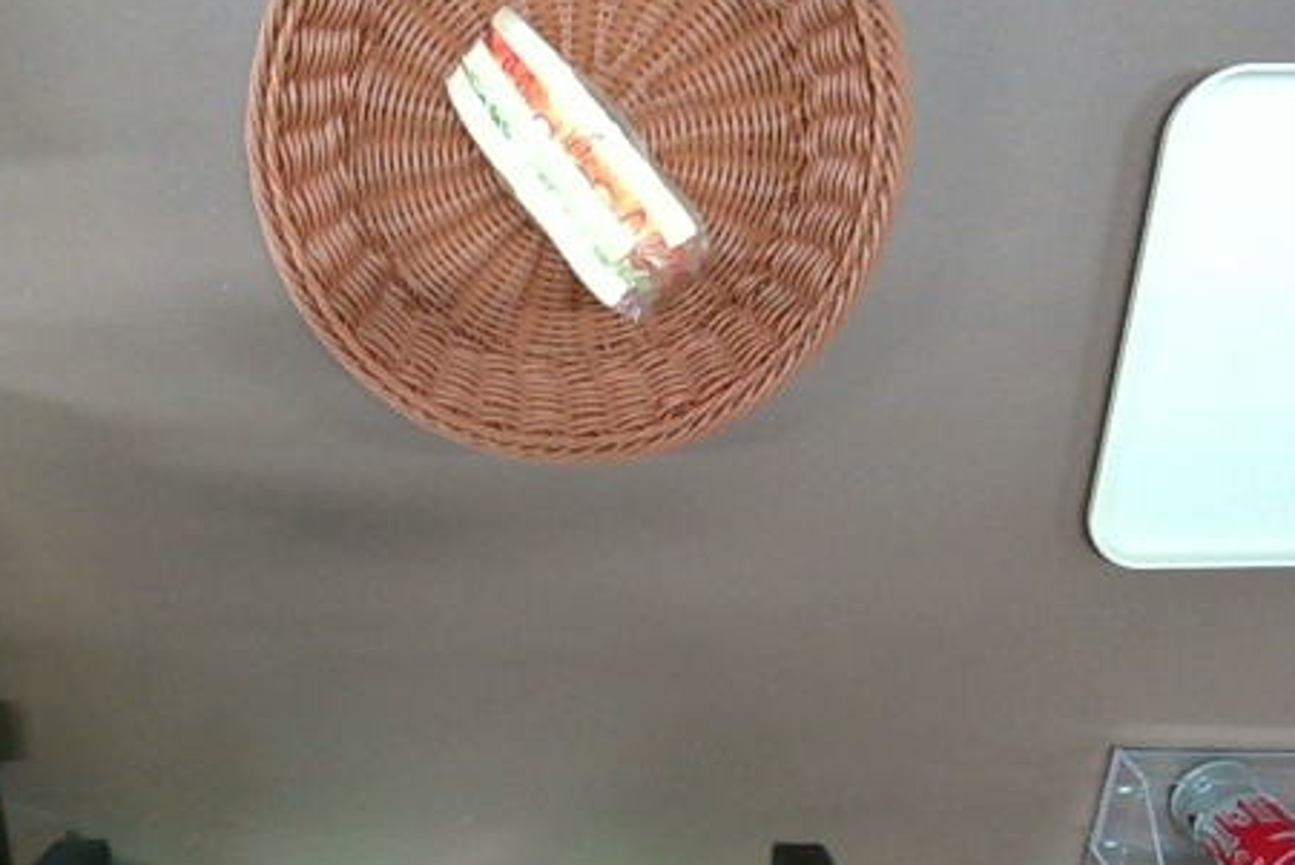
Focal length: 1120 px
> how wide would u say the sandwich at (578, 159) is
[A] 0.05 m [B] 0.08 m
A
> Which object has the greater depth, the round reddish-brown wicker basket at (383, 288) or the sandwich at (578, 159)?
[A] the round reddish-brown wicker basket [B] the sandwich
A
> How distant is the round reddish-brown wicker basket at (383, 288) from the sandwich at (578, 159)?
[A] 0.26 m [B] 0.14 m
B
> How far into the scene is the cream-white tray at (1287, 317), counting from the camera?
[A] 0.58 m [B] 0.17 m [C] 0.31 m
A
